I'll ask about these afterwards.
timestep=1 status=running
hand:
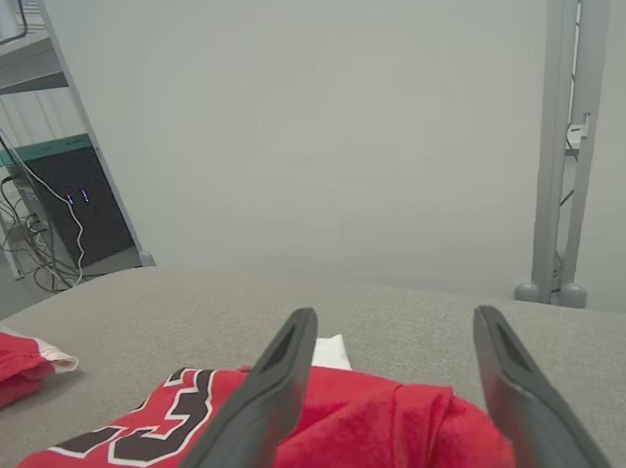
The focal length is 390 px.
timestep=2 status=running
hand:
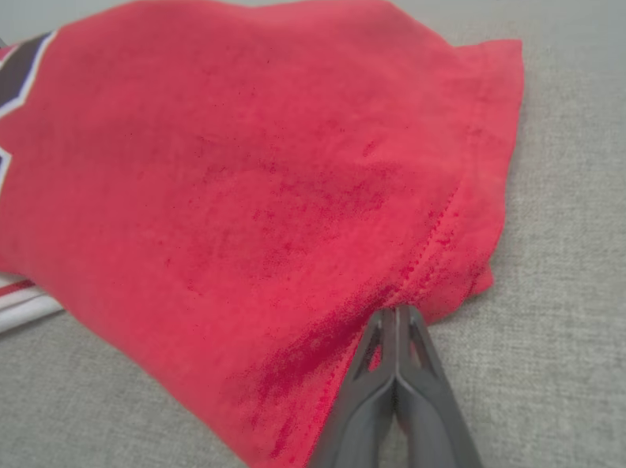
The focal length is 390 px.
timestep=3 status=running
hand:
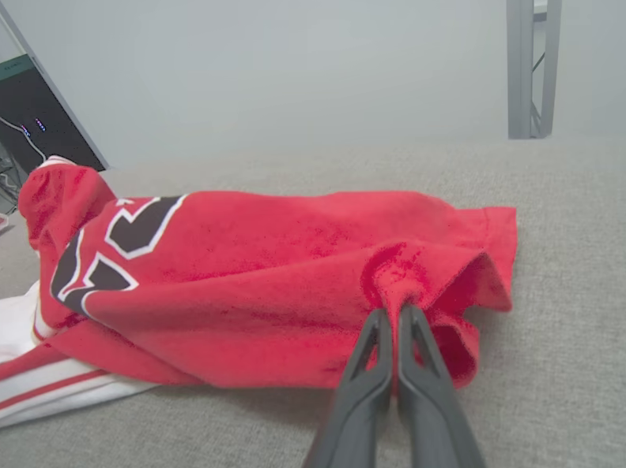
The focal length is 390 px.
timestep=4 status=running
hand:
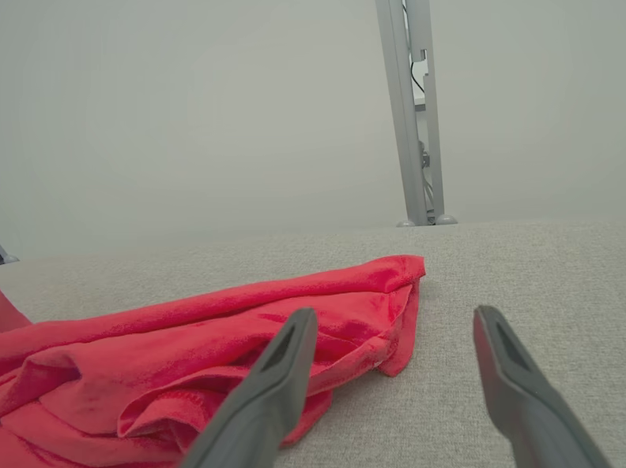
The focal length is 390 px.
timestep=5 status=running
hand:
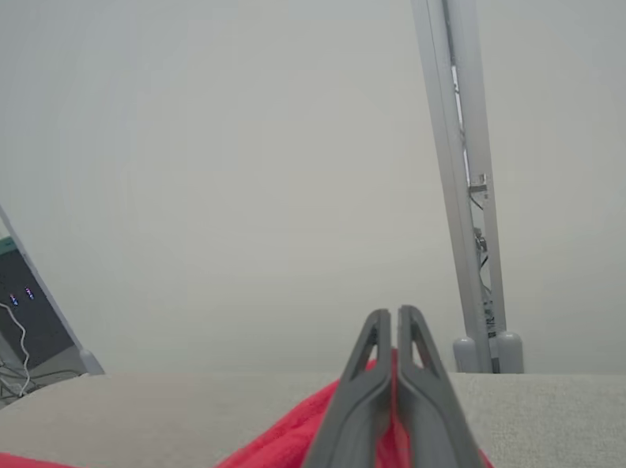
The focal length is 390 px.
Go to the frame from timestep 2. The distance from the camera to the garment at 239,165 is 11.1 centimeters.
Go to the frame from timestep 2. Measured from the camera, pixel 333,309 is 10.0 centimeters away.
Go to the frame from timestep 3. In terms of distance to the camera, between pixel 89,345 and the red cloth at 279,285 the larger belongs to pixel 89,345.
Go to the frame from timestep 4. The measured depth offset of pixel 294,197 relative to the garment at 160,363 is 56.6 centimeters.
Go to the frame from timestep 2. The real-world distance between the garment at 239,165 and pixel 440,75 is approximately 8.3 centimeters.
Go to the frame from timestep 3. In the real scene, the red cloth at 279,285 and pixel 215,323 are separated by 3.5 centimeters, point to point.
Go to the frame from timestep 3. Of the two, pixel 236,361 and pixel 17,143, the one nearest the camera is pixel 236,361.
